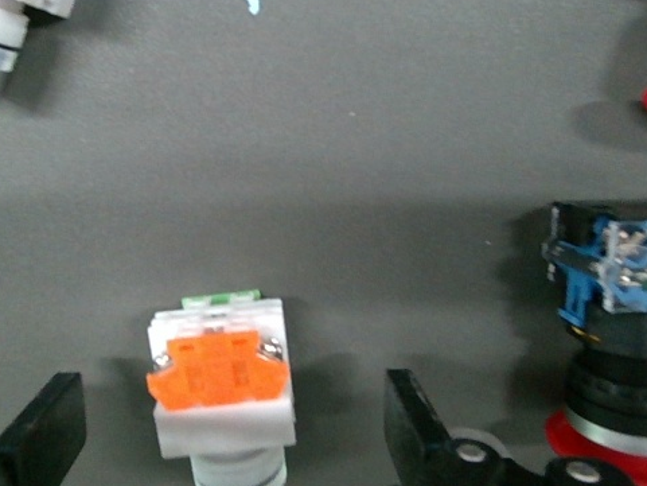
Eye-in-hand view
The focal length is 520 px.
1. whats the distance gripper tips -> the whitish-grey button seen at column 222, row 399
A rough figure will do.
Approx. 3 centimeters.
